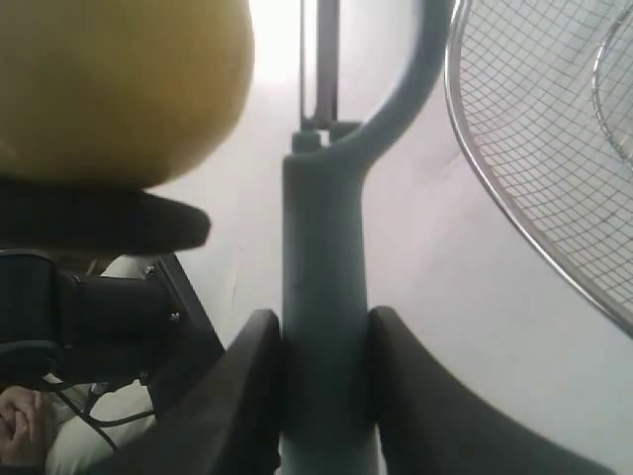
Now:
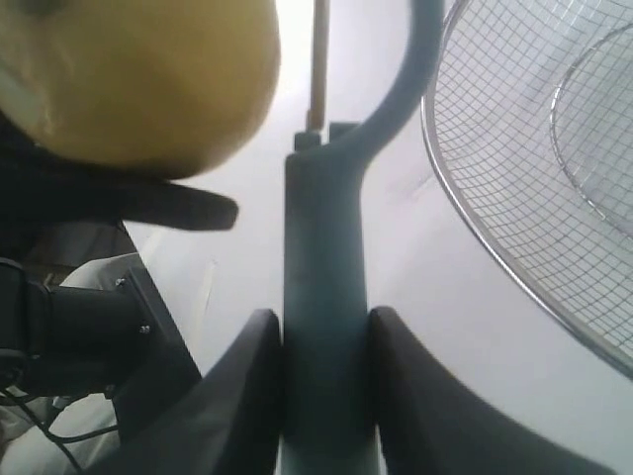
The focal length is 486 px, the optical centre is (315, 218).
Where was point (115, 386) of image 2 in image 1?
[149, 372]
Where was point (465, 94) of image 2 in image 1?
[494, 60]
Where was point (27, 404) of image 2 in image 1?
[64, 391]
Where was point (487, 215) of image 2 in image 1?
[521, 194]
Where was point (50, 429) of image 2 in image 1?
[91, 414]
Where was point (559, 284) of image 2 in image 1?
[605, 270]
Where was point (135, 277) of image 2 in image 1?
[164, 265]
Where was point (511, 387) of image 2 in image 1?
[552, 379]
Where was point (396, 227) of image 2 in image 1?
[423, 208]
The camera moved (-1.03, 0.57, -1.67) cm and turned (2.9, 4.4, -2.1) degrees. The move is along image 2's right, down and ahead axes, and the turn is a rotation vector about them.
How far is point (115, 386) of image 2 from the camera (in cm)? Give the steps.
Same point in image 1: (149, 372)
Lens distortion: small
With the camera's turn undone = (149, 372) rotated by (-2.9, -4.4, 2.1) degrees = (96, 398)
Shift in x = 96 − 115 = -19 px
Pixels from centre = 96 − 315 = -219 px
Depth = (focal length × move right − pixels from centre × move ahead) ÷ shift = (486 × (-1.03) − (-219) × (-1.67)) ÷ (-19) = (-500.58 − 365.73) ÷ (-19) = -866.31 ÷ (-19) = 45.6 cm
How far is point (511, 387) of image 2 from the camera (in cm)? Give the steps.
Same point in image 1: (552, 379)
Lens distortion: small
With the camera's turn undone = (552, 379) rotated by (-2.9, -4.4, 2.1) degrees = (505, 409)
Shift in y = 409 − 387 = 22 px
Pixels from centre = 409 − 218 = 191 px
Depth = (focal length × move down − pixels from centre × move ahead) ÷ shift = (486 × 0.57 − 191 × (-1.67)) ÷ 22 = (277.02 − (-318.97)) ÷ 22 = 595.99 ÷ 22 = 27.1 cm
